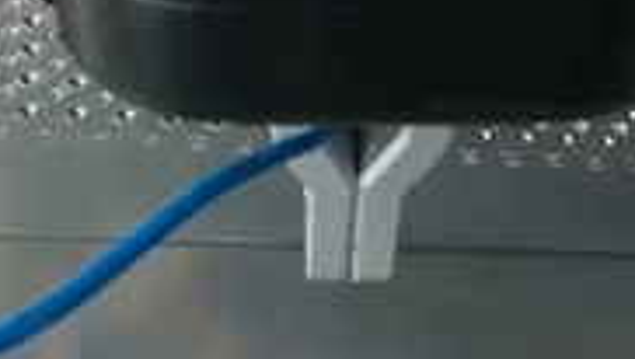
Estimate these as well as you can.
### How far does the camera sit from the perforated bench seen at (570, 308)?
41.4 cm

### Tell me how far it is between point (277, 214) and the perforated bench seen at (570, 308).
11.9 cm

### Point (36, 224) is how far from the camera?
38.7 cm

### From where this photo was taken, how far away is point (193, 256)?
39.3 cm

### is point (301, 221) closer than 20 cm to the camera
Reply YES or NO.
NO

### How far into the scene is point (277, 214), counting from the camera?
41.7 cm

